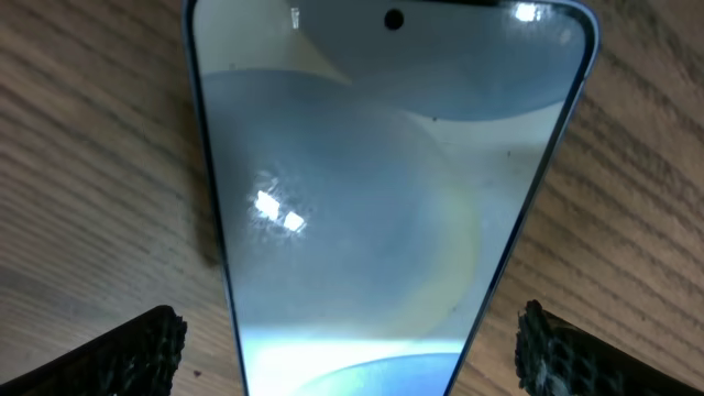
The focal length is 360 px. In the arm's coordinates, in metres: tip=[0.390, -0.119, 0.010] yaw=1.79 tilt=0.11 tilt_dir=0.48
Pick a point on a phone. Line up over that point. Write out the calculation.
Phone: pixel (385, 106)
Going straight down, the gripper lands at: (348, 298)
Offset right in the picture ≈ 0.007 m
Offset up in the picture ≈ 0.056 m
Picture right, in the arm's axes = (cos(yaw), sin(yaw)) = (cos(1.79), sin(1.79)) = (-0.217, 0.976)
Picture up, in the arm's axes = (-sin(yaw), cos(yaw)) = (-0.976, -0.217)
Move = offset right × picture right + offset up × picture up = 0.007 × (-0.217, 0.976) + 0.056 × (-0.976, -0.217) = (-0.056, -0.005) m
Target = tip + move = (0.390, -0.119) + (-0.056, -0.005) = (0.334, -0.124) m
Length of the move = √((-0.056)² + (-0.005)²) = 0.056 m
Lined up to begin with (within 0.02 m)? 0.056 ≥ 0.02, so no
